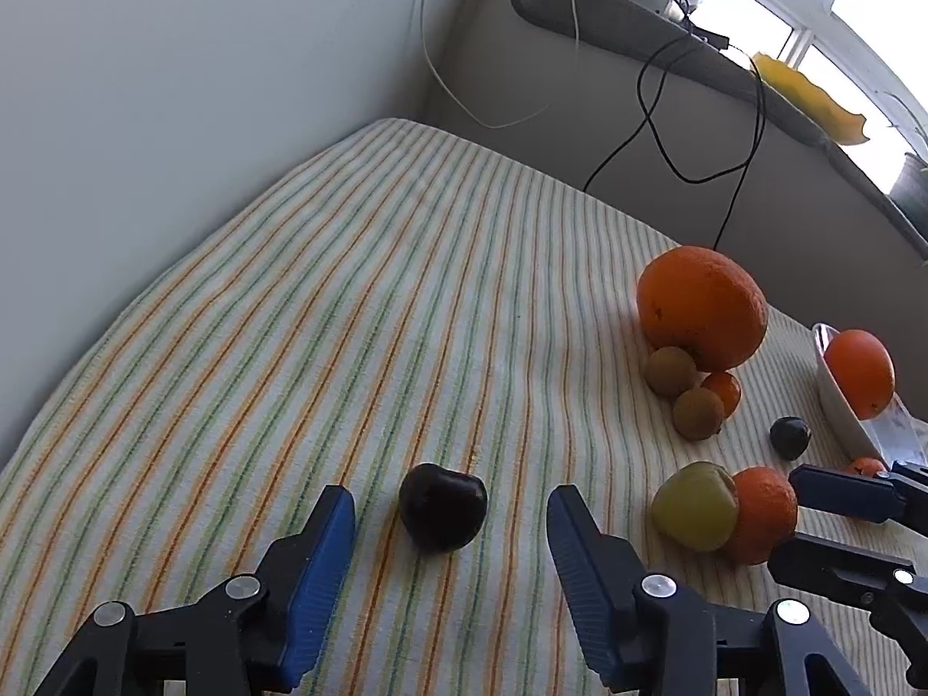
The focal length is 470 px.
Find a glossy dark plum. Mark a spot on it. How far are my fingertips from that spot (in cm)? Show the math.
Where the fingertips would meet: pixel (450, 498), depth ≈ 13.1 cm
Glossy dark plum: pixel (444, 507), depth ≈ 12.0 cm
Forward = object depth − fingertip depth = 12.0 − 13.1 = -1.1 cm
Right of the fingertips ≈ -0.2 cm
Down from the fingertips ≈ 0.0 cm
Distance = √(forward² + right² + down²) = √((-1.1)² + (-0.2)² + 0.0²) = 1.1 cm
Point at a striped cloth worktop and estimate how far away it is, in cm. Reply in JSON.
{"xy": [308, 326], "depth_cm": 16.9}
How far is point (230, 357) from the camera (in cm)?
14.7
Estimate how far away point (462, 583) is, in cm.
12.3
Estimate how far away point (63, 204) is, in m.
0.100
